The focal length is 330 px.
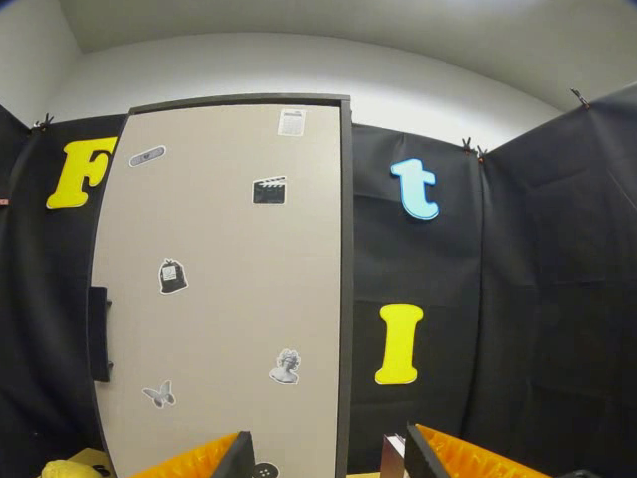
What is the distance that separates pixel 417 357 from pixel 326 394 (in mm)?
751

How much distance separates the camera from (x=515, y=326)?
894 millimetres

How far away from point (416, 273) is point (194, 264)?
84.8cm

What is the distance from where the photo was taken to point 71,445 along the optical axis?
0.57 metres

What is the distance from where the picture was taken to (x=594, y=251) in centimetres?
64.8

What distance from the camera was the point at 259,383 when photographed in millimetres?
351

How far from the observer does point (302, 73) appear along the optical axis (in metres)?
1.43

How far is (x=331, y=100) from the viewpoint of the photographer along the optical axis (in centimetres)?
48.0

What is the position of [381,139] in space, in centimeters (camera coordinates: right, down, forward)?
(24.4, -45.3, 121.2)

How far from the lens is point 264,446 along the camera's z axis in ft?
1.07

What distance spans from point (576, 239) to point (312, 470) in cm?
93.4

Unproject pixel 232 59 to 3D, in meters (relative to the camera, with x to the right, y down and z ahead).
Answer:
(-0.422, -1.057, 1.364)

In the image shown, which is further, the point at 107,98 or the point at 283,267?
the point at 107,98

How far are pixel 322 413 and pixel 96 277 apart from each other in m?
0.37

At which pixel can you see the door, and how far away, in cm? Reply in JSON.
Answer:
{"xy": [222, 251], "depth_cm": 39.4}

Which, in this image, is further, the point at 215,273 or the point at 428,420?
the point at 428,420

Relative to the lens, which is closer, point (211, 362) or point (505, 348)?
point (211, 362)

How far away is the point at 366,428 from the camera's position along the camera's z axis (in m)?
0.90
